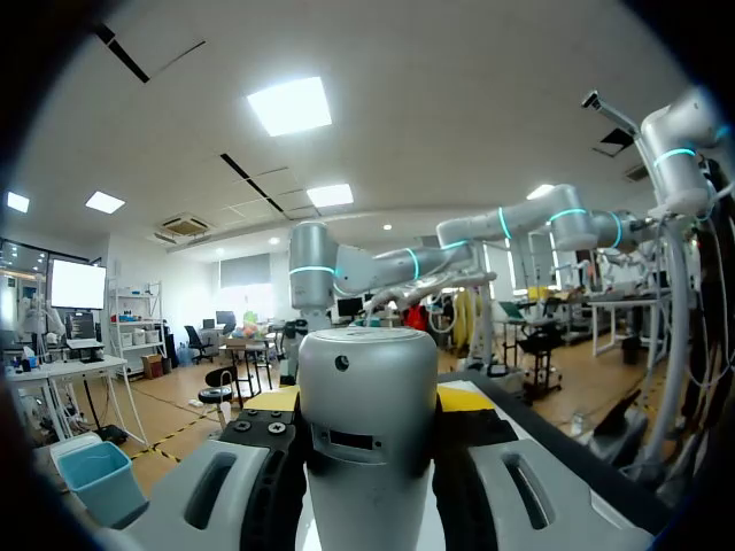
Is the silver-grey cylindrical inspection probe at [368, 402] in excess of 5 cm from the lens?
(a) No
(b) Yes
=> b
Could you estimate how far pixel [526, 395] is from the camera?
(a) 42.3 cm
(b) 180.5 cm
(c) 87.4 cm
(d) 20.5 cm
=> b
How much distance separates the camera from pixel [478, 411]?
(a) 4.2 cm
(b) 7.6 cm
=> b
Please tell me the depth of pixel [426, 347] as seen from the camera.
(a) 7.9 cm
(b) 4.0 cm
(c) 1.0 cm
(d) 2.0 cm
=> a
What's the distance from my viewpoint to pixel [507, 222]?
(a) 29.3 cm
(b) 64.1 cm
=> b
Taking pixel [469, 103] as the closer one, how much farther is pixel [343, 319]?
(a) 144.5 cm
(b) 309.0 cm
(c) 660.7 cm
=> b
Find the depth of pixel [495, 107].
(a) 157.4 cm
(b) 84.2 cm
=> a
Measure the straight-line distance from pixel [426, 347] to the silver-grey cylindrical inspection probe at [368, 402].
(a) 5.2 cm
(b) 2.7 cm
(c) 10.0 cm
=> b
